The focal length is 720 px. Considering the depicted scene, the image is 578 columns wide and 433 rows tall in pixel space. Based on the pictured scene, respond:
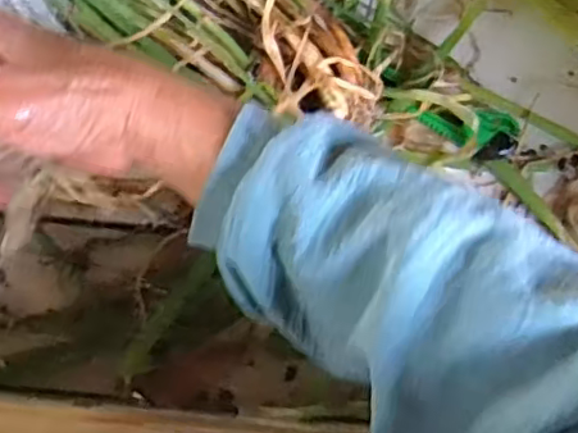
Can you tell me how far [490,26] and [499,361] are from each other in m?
0.31

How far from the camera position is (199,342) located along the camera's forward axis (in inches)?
18.32

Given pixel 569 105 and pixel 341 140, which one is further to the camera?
pixel 569 105

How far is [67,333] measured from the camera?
0.46 meters

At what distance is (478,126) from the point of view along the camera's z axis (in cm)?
45.1

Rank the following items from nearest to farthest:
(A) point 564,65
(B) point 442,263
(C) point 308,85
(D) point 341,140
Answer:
(B) point 442,263
(D) point 341,140
(C) point 308,85
(A) point 564,65

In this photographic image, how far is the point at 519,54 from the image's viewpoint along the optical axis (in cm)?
48.6

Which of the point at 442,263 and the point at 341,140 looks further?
the point at 341,140

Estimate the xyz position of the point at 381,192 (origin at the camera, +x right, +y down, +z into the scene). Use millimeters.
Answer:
(35, -10, 271)

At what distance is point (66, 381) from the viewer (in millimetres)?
459

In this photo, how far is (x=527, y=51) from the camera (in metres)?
0.49

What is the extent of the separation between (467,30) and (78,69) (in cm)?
30.5

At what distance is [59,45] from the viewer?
27.4 cm

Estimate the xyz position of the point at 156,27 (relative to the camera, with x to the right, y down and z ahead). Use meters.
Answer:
(-0.081, -0.117, 0.439)

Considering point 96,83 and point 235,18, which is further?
point 235,18

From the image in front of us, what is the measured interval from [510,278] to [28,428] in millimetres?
201

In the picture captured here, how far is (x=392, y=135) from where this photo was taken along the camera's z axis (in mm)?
473

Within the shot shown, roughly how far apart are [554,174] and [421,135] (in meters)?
0.09

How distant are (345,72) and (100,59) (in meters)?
0.20

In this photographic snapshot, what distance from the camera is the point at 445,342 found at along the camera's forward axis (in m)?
0.25

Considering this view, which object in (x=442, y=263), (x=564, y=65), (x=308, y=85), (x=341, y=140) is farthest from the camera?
(x=564, y=65)

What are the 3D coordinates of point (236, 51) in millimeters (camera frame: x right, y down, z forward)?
(-33, -105, 450)

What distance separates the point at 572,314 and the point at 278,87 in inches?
9.60
